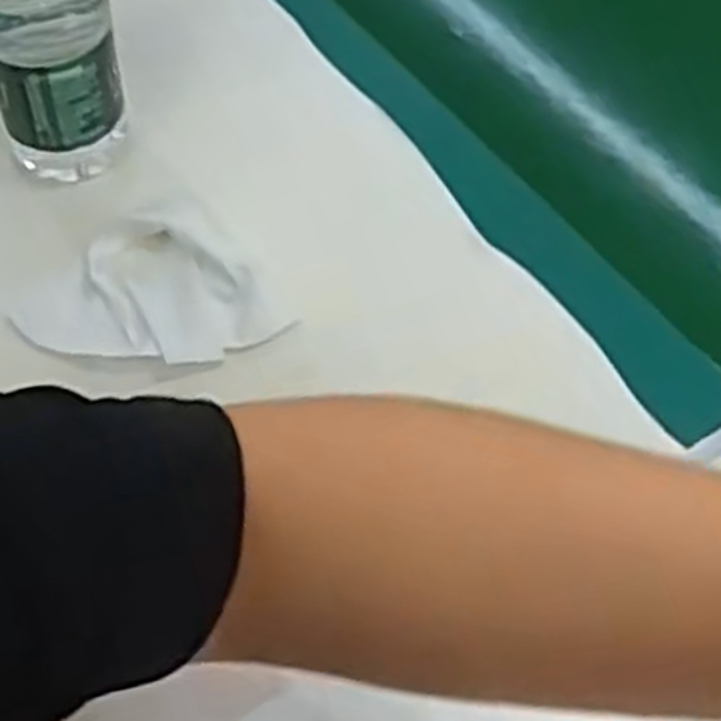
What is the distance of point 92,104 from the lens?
0.514m

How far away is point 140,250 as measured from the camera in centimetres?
52.8

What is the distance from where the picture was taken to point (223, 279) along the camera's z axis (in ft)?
1.680

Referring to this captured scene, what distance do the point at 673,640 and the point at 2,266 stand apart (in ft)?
1.397

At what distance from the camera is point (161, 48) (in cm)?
59.1

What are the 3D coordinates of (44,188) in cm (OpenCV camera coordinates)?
(-15.6, -8.5, 55.9)

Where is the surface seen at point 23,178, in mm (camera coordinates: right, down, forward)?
(-166, -89, 556)

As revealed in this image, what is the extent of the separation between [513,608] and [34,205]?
378 mm

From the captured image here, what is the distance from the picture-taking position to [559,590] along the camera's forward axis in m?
0.261

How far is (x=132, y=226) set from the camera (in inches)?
20.53

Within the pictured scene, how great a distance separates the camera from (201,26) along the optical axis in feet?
1.979

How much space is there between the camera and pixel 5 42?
0.506m

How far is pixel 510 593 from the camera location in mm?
268

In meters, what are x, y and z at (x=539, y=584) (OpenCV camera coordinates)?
(0.038, 0.048, 0.263)

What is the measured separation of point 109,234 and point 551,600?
32.3cm

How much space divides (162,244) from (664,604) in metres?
0.333
